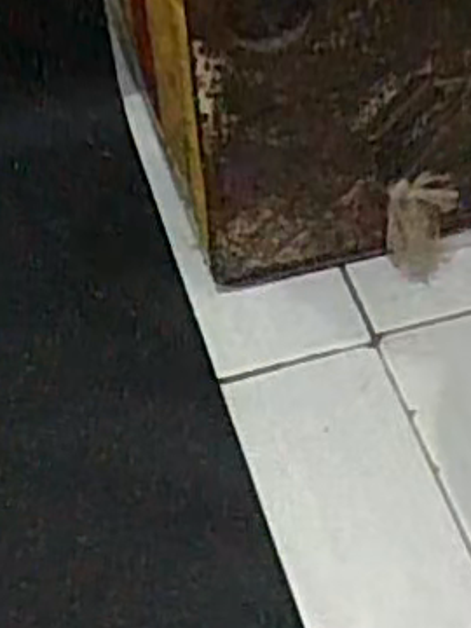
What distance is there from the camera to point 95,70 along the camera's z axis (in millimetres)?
759

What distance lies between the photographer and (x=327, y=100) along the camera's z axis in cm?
60.2

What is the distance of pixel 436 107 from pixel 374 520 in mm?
237

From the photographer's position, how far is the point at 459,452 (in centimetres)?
60.7

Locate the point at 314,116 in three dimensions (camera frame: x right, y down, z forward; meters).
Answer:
(0.044, -0.110, 0.607)

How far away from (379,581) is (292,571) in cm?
4.6

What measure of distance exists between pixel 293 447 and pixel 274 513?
0.145 ft

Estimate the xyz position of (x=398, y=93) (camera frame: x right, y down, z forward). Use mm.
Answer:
(91, -123, 607)

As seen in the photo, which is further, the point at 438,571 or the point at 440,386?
the point at 440,386

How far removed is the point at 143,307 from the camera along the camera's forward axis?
2.234ft

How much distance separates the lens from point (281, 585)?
562 millimetres

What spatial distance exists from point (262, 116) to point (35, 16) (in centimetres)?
22.0

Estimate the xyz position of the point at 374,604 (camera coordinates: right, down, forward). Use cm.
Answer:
(7.1, 14.9, 55.0)

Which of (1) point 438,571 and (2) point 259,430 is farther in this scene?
(2) point 259,430

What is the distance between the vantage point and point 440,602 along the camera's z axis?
0.548 m

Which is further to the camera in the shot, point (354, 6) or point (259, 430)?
point (259, 430)

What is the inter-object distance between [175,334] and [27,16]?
0.240 metres

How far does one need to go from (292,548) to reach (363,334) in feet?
0.505

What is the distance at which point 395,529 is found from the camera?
0.580 metres

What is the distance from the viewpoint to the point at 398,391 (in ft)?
2.095

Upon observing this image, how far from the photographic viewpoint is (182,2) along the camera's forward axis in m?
0.545
